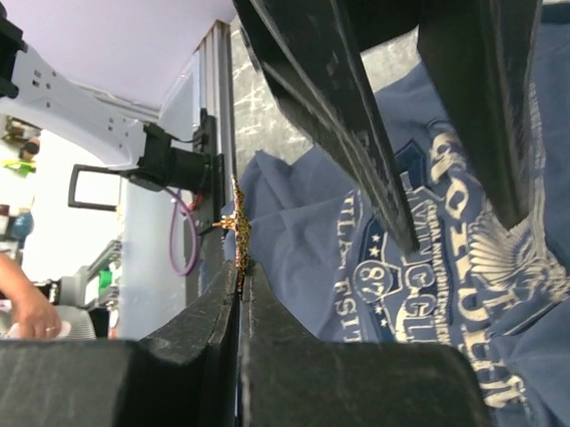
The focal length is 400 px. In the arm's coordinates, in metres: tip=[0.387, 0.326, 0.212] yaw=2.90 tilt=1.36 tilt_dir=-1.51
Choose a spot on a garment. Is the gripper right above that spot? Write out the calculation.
Garment: pixel (329, 212)
Where the gripper would land: (478, 303)
Error right in the picture ≈ -0.128 m
Error up in the picture ≈ 0.098 m
Picture right, in the arm's axes = (cos(yaw), sin(yaw)) = (cos(2.90), sin(2.90)) = (-0.971, 0.239)
Picture up, in the arm's axes = (-sin(yaw), cos(yaw)) = (-0.239, -0.971)
Move = error right × picture right + error up × picture up = -0.128 × (-0.971, 0.239) + 0.098 × (-0.239, -0.971) = (0.101, -0.126) m
Goal = tip + move = (0.387, 0.326) + (0.101, -0.126) = (0.488, 0.200) m
Distance to move = √(0.101² + (-0.126)²) = 0.161 m
Lined up (within 0.02 m)? 0.161 ≥ 0.02, so no
